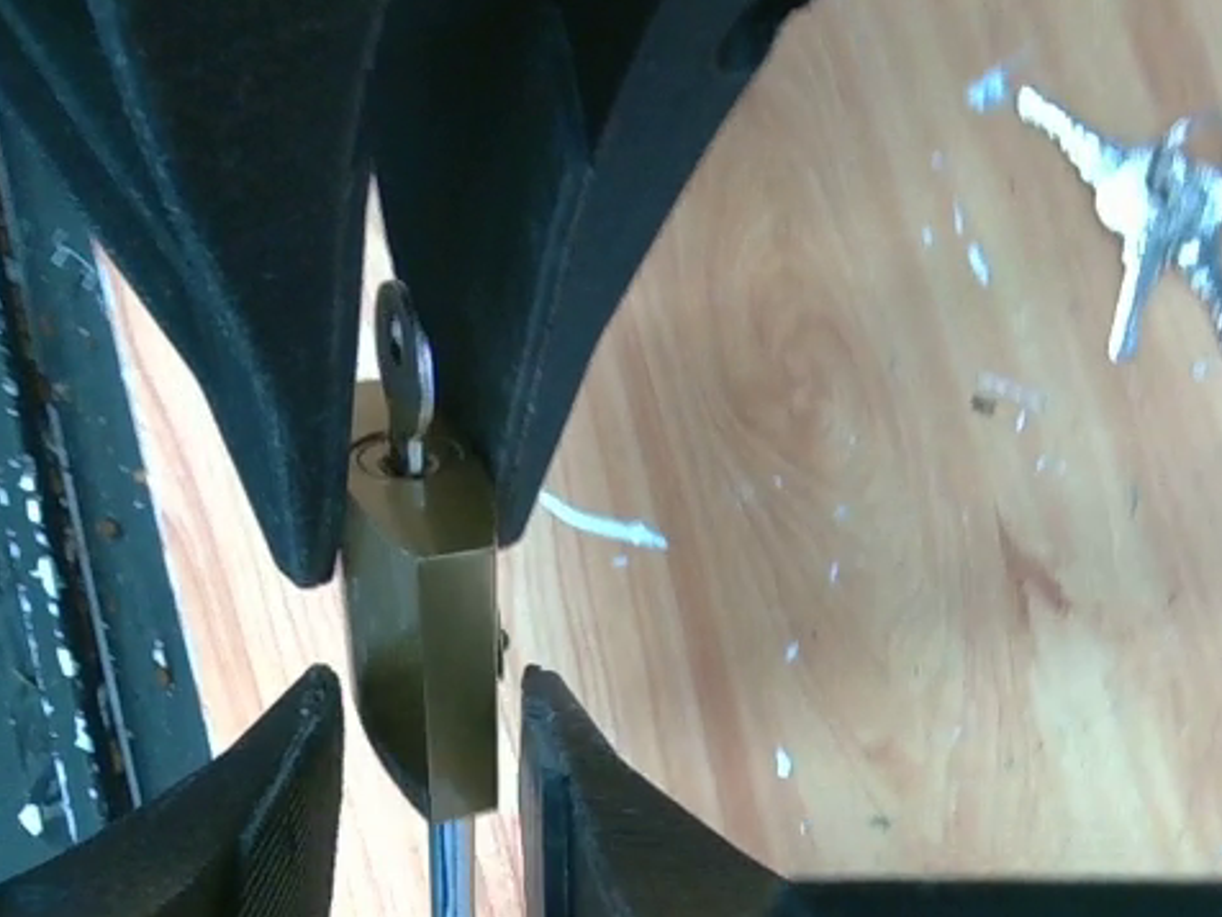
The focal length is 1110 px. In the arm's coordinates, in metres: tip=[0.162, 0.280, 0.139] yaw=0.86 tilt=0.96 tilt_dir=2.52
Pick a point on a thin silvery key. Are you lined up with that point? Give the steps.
Thin silvery key: at (1166, 196)
Spot straight below the gripper: (436, 706)
Offset right in the image ≈ 0.149 m
Offset up in the image ≈ 0.112 m
Image right, in the arm's axes = (cos(yaw), sin(yaw)) = (cos(0.86), sin(0.86)) = (0.652, 0.758)
Image up, in the arm's axes = (-sin(yaw), cos(yaw)) = (-0.758, 0.652)
Move = offset right × image right + offset up × image up = 0.149 × (0.652, 0.758) + 0.112 × (-0.758, 0.652) = (0.012, 0.186) m
New position = tip + move = (0.162, 0.280) + (0.012, 0.186) = (0.174, 0.466) m
Length of the move = √(0.012² + 0.186²) = 0.186 m
Lined up (within 0.02 m)? 0.186 ≥ 0.02, so no
